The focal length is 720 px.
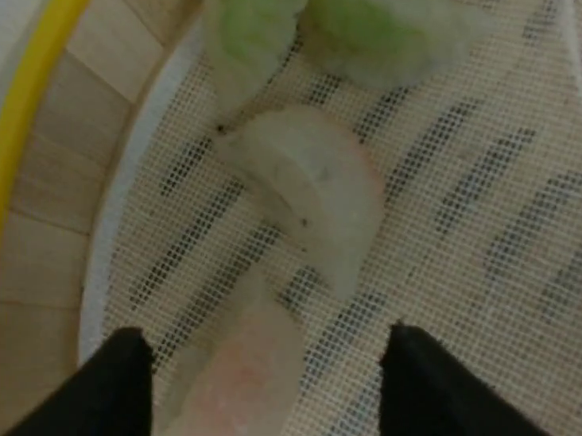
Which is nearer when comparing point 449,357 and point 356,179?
point 449,357

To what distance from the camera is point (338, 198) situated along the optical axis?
0.509 feet

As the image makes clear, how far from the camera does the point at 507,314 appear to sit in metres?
0.150

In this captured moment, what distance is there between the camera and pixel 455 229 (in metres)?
0.155

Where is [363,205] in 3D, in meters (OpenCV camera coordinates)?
(0.016, -0.003, 0.156)

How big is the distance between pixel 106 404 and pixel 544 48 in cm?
12.1

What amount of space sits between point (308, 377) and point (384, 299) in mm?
23

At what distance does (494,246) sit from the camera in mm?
153

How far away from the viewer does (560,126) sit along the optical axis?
0.157 meters

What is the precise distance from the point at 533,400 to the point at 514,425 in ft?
0.217

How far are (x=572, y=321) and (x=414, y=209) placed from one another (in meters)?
0.038

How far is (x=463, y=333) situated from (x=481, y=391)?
0.185 ft

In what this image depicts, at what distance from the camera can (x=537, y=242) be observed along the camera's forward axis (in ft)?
0.504

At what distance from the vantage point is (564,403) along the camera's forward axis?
14.6 cm

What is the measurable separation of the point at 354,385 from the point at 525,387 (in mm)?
34

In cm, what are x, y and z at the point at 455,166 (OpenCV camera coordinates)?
(3.6, -1.1, 15.8)

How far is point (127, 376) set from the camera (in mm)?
99

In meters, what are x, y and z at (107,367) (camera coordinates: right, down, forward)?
(-0.025, 0.021, 0.098)

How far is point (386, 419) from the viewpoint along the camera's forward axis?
11.6 cm

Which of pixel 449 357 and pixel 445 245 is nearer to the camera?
pixel 449 357

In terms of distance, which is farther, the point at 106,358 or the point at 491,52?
the point at 491,52
